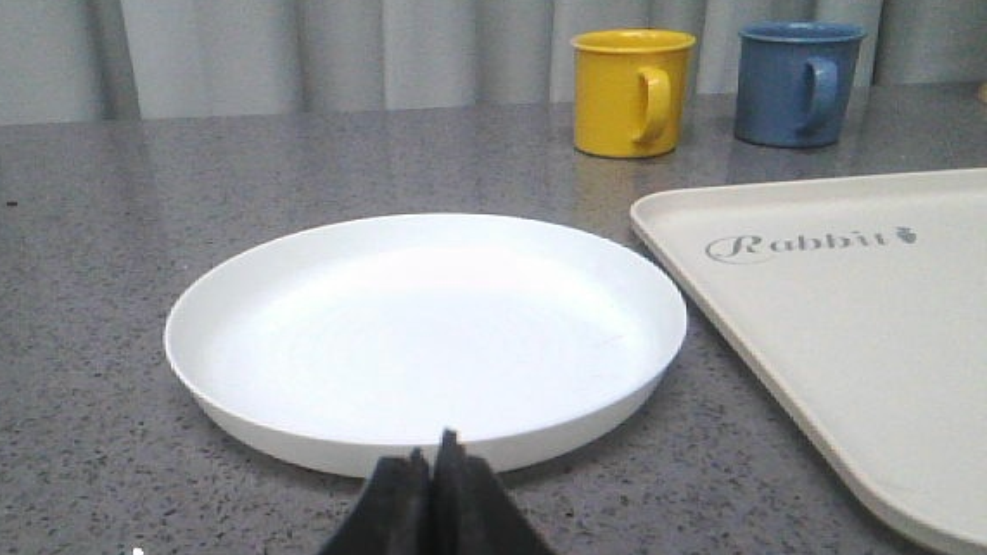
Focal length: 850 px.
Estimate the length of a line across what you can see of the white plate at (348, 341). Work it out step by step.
Real span ≈ 17.2 cm
Edges: (169, 355), (685, 331)
Apparent span = √((685 - 169)² + (355 - 331)²) = 517 px
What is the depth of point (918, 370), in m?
0.288
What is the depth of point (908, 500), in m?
0.230
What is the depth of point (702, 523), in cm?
22.7
